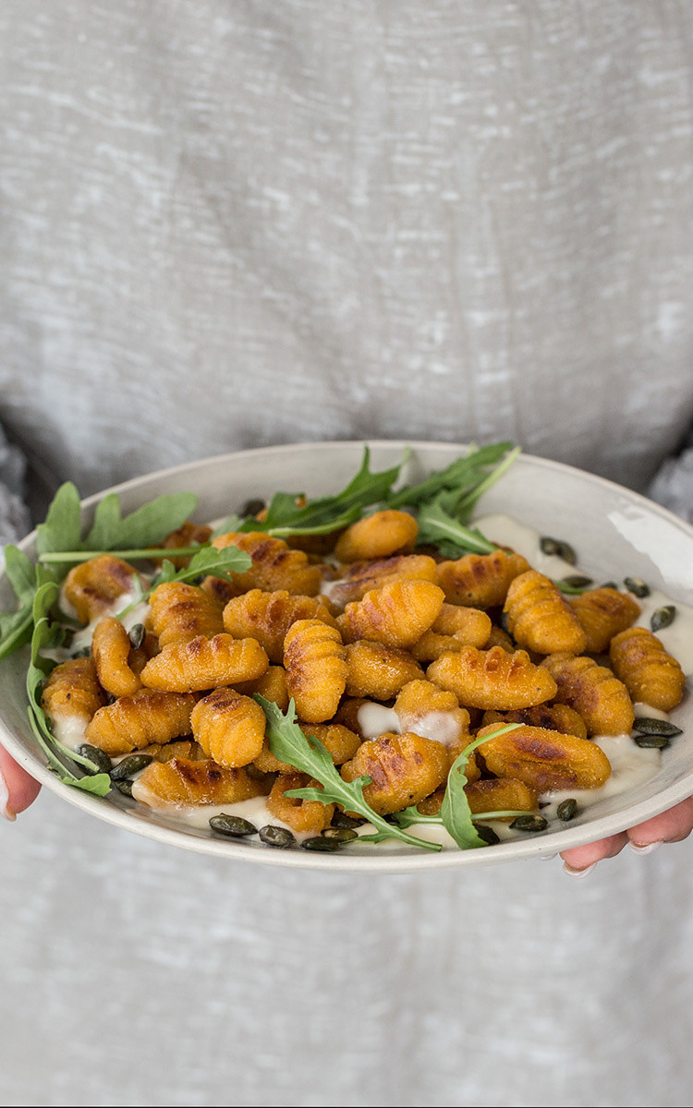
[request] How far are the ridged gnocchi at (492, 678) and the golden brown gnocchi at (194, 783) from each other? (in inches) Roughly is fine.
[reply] 4 inches.
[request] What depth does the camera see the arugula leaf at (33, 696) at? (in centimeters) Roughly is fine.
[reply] 48 centimeters.
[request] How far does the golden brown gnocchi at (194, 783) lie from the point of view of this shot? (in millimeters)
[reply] 456 millimeters.
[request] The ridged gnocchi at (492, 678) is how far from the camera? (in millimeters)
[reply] 471 millimeters.
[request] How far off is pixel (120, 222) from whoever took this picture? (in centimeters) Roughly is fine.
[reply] 61 centimeters.
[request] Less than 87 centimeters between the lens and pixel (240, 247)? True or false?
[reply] True.
